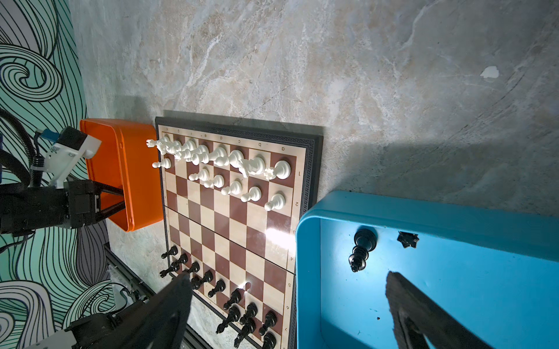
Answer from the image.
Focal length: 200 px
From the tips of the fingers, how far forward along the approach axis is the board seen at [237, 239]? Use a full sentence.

Along the gripper's pointing direction, the board seen at [237, 239] lies ahead of the fingertips by 137 millimetres.

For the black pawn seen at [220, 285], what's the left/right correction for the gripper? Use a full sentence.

Measured sideways from the fingers, the position of the black pawn seen at [220, 285] is 98 millimetres to the left.

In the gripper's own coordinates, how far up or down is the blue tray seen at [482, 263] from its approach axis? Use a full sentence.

The gripper's vertical error to the blue tray seen at [482, 263], expressed in its own frame, is 34 millimetres down.

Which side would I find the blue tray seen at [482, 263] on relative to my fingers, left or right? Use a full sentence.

Aligning the TCP with the blue tray seen at [482, 263] requires a shift to the right.

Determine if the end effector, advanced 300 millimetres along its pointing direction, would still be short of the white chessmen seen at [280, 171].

nope

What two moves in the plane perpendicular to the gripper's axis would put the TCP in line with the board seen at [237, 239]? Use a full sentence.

Aligning the claw with the board seen at [237, 239] in the gripper frame takes 64 millimetres to the left and 107 millimetres down.

